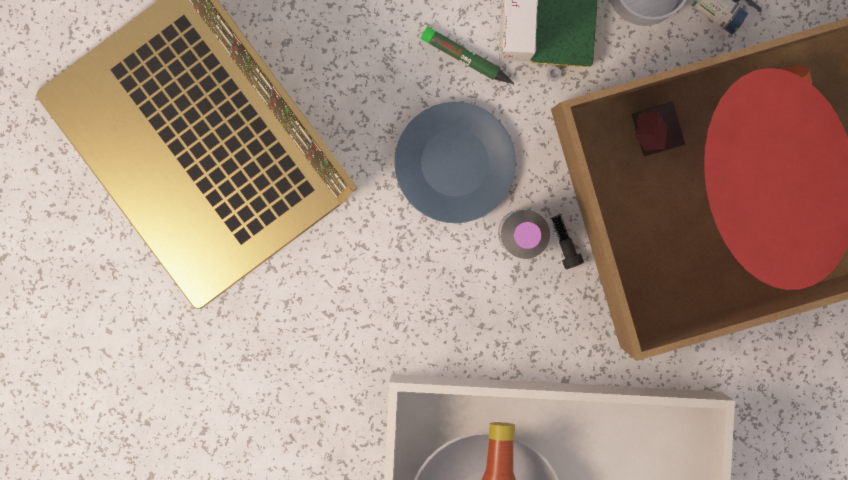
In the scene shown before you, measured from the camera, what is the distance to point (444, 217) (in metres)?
2.724

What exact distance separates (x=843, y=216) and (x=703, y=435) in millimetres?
339

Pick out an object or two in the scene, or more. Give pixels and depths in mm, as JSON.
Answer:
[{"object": "battery", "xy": [722, 13], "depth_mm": 2701}, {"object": "block", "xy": [651, 131], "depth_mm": 2641}]

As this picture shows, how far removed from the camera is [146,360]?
274.4 cm

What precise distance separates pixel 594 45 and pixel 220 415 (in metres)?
0.635

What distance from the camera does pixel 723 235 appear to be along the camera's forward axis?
8.037 ft

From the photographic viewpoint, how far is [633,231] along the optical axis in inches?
107.74

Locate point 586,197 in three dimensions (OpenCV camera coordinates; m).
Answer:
(0.183, -0.048, 2.559)

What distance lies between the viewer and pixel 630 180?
273.5 centimetres

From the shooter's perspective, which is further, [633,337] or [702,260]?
[702,260]

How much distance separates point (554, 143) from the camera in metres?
2.737

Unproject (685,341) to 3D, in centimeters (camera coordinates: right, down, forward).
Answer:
(29.1, 11.3, 252.2)

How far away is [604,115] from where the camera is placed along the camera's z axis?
2734 mm

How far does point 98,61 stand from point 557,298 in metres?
0.621

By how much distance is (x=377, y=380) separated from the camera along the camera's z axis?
2.744 meters

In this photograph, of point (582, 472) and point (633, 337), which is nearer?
point (633, 337)

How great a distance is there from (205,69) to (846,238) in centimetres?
78.3
